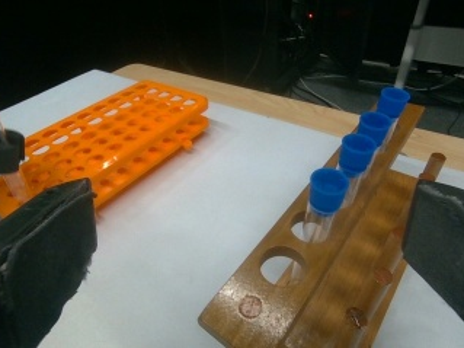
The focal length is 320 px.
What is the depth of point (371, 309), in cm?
17.1
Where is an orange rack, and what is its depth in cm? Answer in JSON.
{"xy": [111, 140], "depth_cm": 32.8}
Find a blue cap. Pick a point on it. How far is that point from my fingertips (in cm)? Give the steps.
Where the fingertips would meet: at (241, 191), depth ≈ 11.2 cm
Blue cap: at (329, 188), depth ≈ 14.1 cm
Forward = object depth - fingertip depth = 14.1 - 11.2 = 2.9 cm
Right of the fingertips ≈ 4.2 cm
Down from the fingertips ≈ 0.0 cm
Straight-line distance = sqrt(forward^2 + right^2 + down^2) = sqrt(2.9^2 + 4.2^2 + 0.0^2) = 5.1 cm
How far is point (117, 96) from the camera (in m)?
0.409
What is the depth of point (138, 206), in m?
0.319
